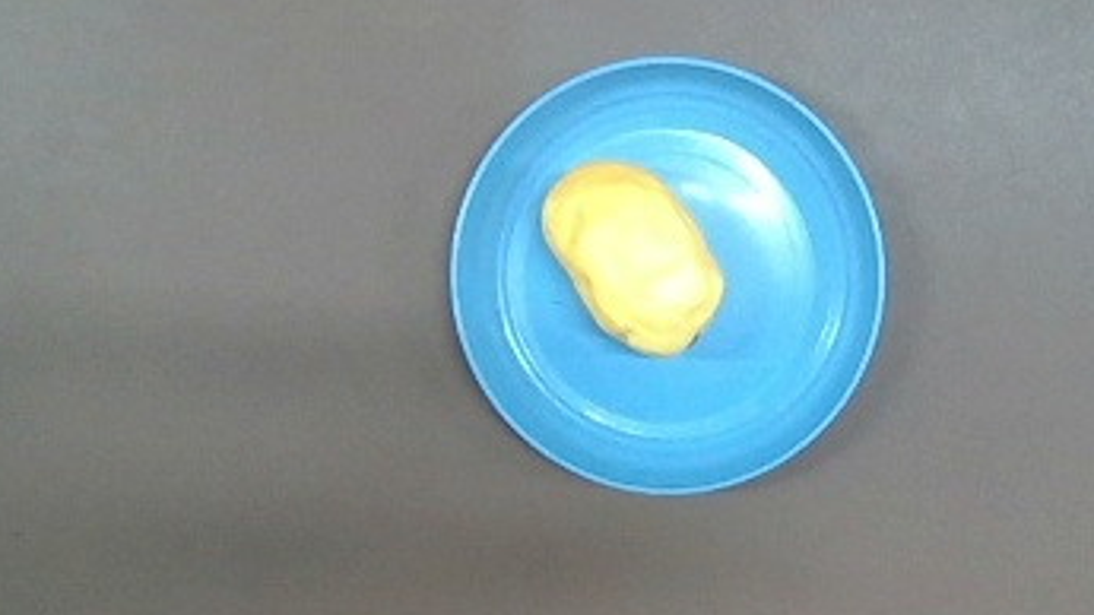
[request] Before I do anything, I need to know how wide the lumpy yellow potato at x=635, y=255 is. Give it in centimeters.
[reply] 5.7 centimeters
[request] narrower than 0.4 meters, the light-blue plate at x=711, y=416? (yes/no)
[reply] yes
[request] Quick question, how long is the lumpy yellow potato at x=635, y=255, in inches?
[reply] 3.5 inches
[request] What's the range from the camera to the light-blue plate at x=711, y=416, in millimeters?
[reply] 578 millimeters
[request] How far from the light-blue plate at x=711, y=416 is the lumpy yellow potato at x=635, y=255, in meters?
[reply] 0.096 meters
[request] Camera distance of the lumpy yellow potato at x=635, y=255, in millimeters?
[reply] 516 millimeters
